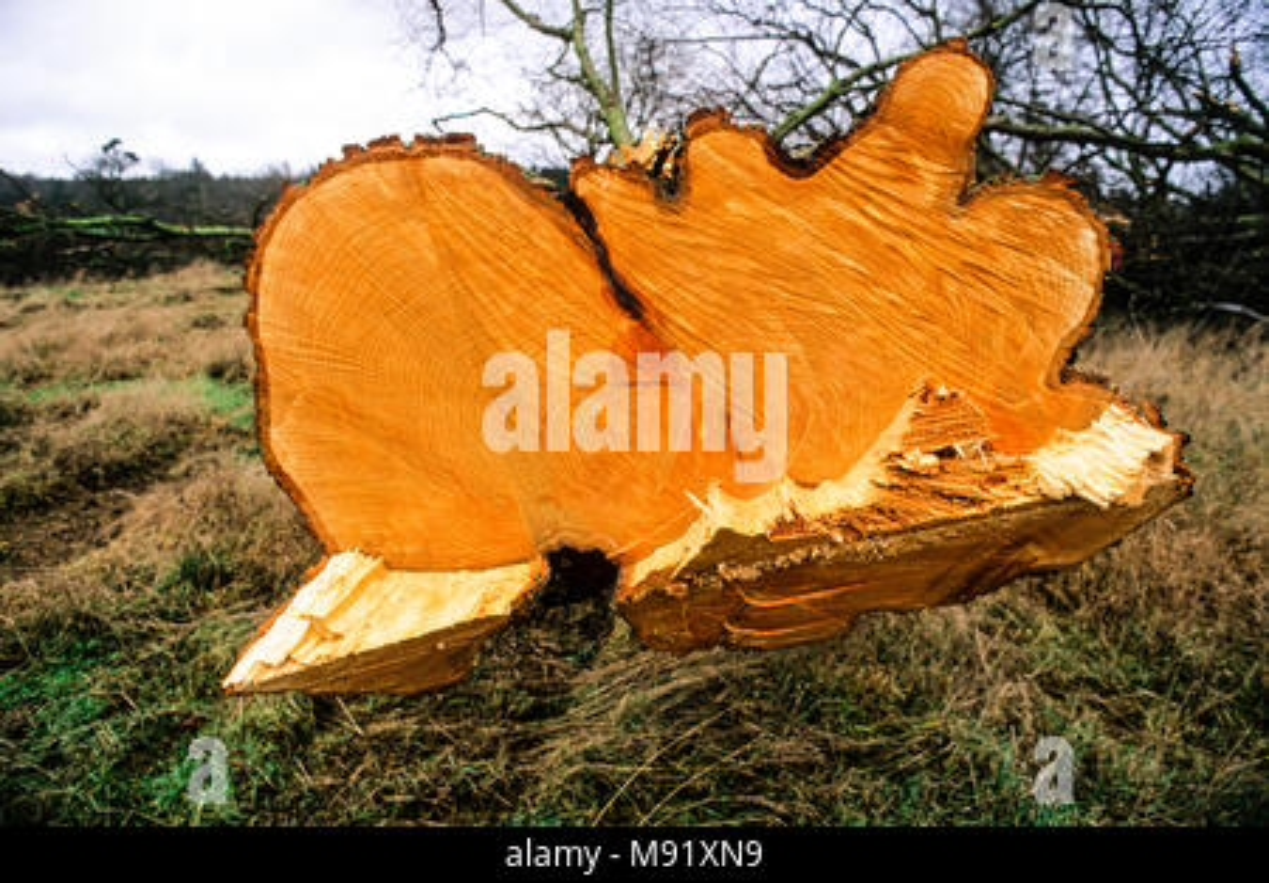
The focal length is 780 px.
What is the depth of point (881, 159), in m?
0.802
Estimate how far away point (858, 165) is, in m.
0.805
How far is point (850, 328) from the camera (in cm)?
84.6
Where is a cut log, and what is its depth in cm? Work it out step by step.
Pixel: (717, 300)
Endpoints: (260, 435), (1149, 410)
Apparent size = sqrt((1149 - 260)^2 + (435 - 410)^2) = 889 px
Physical size ≈ 95.0 cm
Depth = focal length * physical size / apparent size = 780 * 95.0 / 889 = 83.4 cm
